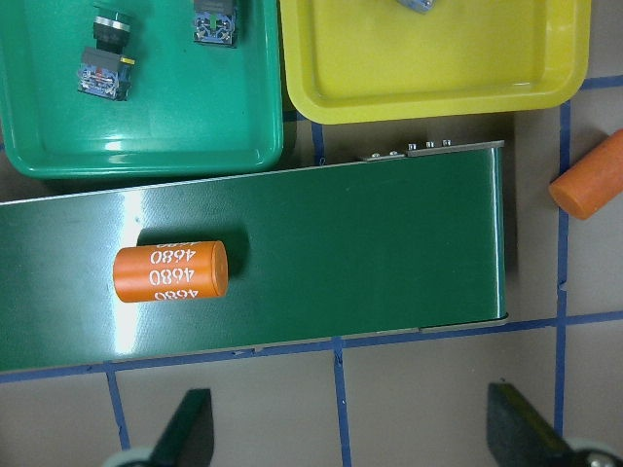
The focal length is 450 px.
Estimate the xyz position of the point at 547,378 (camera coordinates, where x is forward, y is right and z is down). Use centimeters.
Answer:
(48.9, 25.3, 15.8)

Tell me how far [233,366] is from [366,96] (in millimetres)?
306

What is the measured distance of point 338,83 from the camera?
0.417m

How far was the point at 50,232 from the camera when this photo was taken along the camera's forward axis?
1.244 feet

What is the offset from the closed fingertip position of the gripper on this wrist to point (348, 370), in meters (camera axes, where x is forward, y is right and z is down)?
(0.324, 0.026, 0.088)

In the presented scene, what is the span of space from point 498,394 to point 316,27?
360 mm

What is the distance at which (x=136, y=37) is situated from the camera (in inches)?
16.00

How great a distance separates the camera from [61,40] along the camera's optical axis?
0.407m

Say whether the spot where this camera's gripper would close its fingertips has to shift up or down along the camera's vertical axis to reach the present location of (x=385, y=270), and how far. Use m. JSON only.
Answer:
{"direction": "up", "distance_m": 0.026}

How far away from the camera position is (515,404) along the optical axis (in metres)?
0.128

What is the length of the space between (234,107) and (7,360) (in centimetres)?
30.4

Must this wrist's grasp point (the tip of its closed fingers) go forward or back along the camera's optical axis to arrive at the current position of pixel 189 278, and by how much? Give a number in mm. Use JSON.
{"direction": "forward", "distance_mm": 190}

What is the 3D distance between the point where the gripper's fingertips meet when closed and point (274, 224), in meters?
0.231

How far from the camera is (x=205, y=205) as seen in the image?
0.375m

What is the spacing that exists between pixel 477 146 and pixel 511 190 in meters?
0.104

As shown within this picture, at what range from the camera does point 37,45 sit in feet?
1.340

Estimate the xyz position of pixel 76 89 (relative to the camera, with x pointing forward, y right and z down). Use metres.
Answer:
(0.417, -0.219, -0.133)

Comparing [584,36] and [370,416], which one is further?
[370,416]

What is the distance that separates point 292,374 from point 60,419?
0.858ft

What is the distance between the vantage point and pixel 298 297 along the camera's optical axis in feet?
1.279

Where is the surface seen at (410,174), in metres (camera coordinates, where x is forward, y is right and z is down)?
(0.368, 0.079, -0.048)

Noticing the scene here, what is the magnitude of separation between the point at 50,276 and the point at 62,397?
180 millimetres

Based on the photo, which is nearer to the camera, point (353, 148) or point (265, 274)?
point (265, 274)

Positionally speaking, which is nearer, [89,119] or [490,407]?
[490,407]

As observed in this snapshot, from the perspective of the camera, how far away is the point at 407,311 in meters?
0.392

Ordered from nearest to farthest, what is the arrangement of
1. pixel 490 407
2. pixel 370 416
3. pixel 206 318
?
pixel 490 407
pixel 206 318
pixel 370 416

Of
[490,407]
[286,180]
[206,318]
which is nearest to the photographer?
[490,407]
